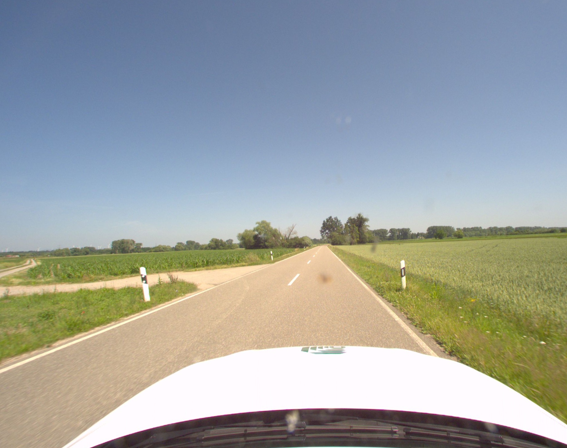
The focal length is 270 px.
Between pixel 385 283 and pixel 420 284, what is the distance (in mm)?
1082

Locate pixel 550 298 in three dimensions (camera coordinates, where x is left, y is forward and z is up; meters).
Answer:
(-6.04, 5.31, -1.65)

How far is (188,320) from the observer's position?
5.83 meters

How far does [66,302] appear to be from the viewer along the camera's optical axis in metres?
11.1

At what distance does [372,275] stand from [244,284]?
528 centimetres

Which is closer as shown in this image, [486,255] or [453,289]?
[453,289]

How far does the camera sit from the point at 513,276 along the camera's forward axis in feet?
25.9

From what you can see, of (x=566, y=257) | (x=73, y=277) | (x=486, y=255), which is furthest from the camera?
(x=73, y=277)

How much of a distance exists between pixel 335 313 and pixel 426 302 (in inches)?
85.9

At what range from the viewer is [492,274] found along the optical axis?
856 centimetres

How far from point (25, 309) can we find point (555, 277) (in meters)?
17.1

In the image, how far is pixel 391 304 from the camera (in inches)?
245

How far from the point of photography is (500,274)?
8405 millimetres

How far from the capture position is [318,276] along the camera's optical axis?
12650 mm

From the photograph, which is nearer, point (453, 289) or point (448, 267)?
point (453, 289)

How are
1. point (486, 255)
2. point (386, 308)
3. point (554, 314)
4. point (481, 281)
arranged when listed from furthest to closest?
point (486, 255), point (481, 281), point (386, 308), point (554, 314)

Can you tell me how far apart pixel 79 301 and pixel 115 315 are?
4622 millimetres

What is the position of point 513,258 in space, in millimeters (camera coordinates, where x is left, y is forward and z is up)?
(-14619, 15420, -2153)

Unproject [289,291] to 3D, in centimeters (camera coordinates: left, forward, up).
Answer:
(-23, 871, -217)

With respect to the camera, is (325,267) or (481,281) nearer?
(481,281)

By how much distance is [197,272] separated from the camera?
19.5 metres

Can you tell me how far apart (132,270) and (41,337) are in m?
22.2

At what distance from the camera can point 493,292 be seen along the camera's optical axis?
5960 millimetres
